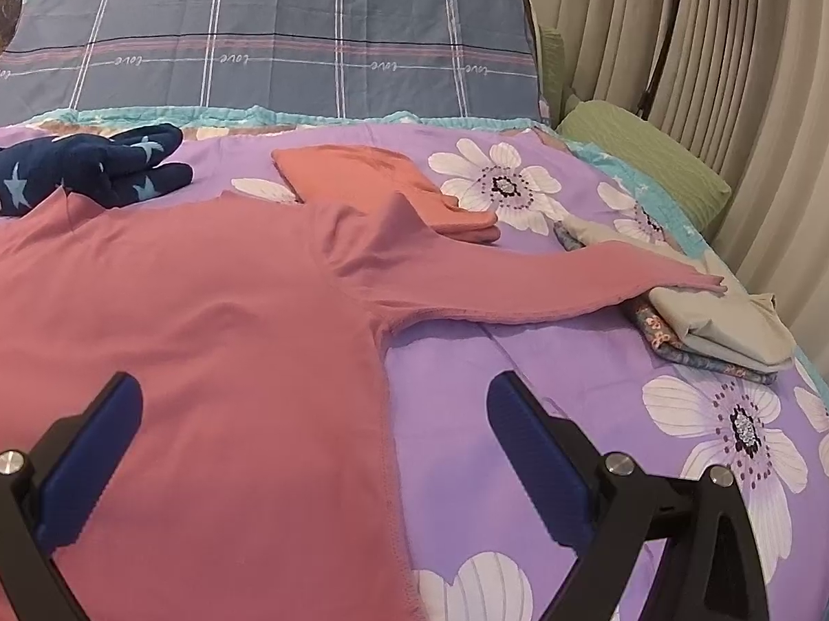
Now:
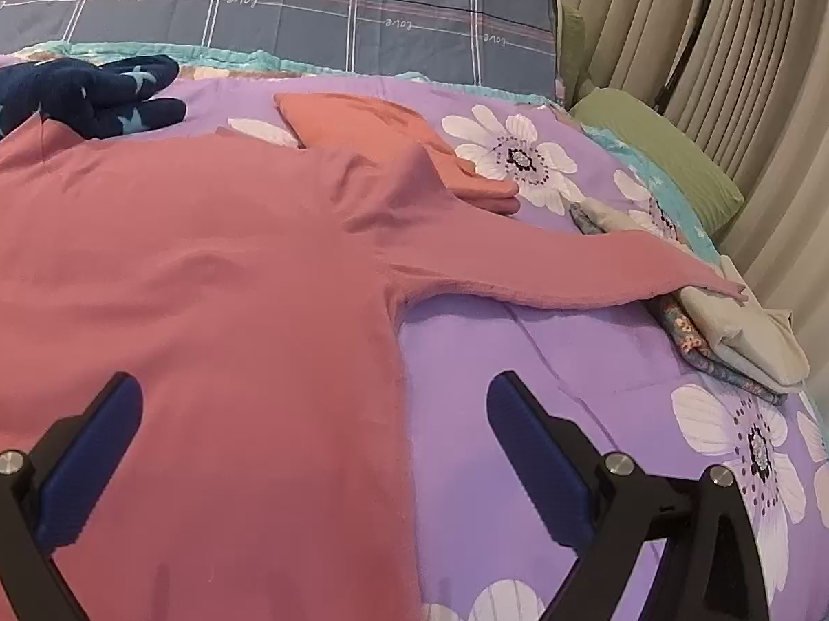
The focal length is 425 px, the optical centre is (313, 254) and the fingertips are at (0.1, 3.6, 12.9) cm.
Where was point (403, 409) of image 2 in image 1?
[389, 417]
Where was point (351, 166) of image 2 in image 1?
[341, 218]
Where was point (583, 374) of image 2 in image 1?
[552, 378]
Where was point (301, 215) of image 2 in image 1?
[298, 267]
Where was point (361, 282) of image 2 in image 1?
[350, 319]
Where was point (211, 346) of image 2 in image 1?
[230, 382]
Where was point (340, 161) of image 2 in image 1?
[330, 215]
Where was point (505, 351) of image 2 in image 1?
[482, 363]
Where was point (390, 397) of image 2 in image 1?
[376, 411]
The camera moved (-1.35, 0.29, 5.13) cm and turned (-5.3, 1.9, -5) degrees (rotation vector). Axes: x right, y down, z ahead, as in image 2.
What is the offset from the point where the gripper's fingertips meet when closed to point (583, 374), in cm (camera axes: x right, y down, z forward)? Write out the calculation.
In image 1: (552, 378)
Lens distortion: too large to triangulate
Estimated depth ≈ 21.1 cm
Right of the camera ≈ 16.3 cm
Down from the camera ≈ 7.2 cm
Offset = (right, down, depth) − fingertips = (16.3, 7.2, 21.1) − (0.1, 3.6, 12.9) = (16.2, 3.6, 8.2) cm
Between the fingers? no
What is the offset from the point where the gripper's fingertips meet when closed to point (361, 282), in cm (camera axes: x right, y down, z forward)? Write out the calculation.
In image 1: (350, 319)
Lens distortion: small
With the camera's turn undone = (350, 319) rotated by (5.3, -1.9, 5) degrees = (332, 281)
Disparity in x = 332 − 361 = -29 px
Pixels from centre = 332 − 313 = 19 px
Depth = (focal length × move right − pixels from centre × move ahead) / disparity = (425 × (-1.35) − 19 × 5.13) / (-29) = (-573.75 − 97.47) / (-29) = -671.22 / (-29) = 23.1 cm
Right of the camera = (x − centre x) × depth / focal length = (361 − 313) × 23.1 / 425 = 2.6 cm
Down from the camera = (y − centre y) × depth / focal length = (282 − 254) × 23.1 / 425 = 1.5 cm
Offset = (right, down, depth) − fingertips = (2.6, 1.5, 23.1) − (0.1, 3.6, 12.9) = (2.5, -2.1, 10.2) cm
Between the fingers? no
